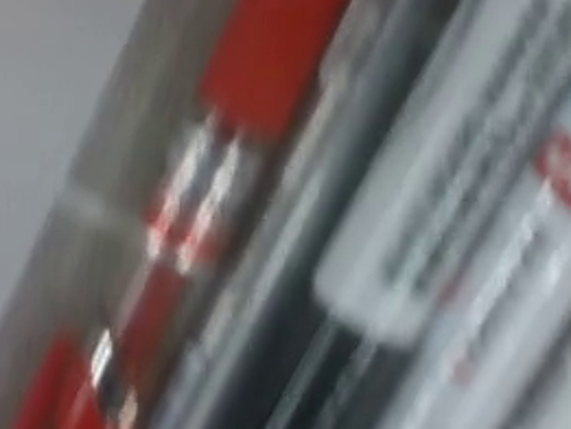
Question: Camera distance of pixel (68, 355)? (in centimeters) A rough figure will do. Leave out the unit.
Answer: 18

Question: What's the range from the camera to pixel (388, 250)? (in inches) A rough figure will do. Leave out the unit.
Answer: 7

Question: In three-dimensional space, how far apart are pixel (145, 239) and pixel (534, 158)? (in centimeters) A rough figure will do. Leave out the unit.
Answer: 5

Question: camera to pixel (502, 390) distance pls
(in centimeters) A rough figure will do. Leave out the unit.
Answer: 17

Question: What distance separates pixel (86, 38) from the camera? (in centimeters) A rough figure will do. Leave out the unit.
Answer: 17

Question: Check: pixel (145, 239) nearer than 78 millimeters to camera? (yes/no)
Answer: no

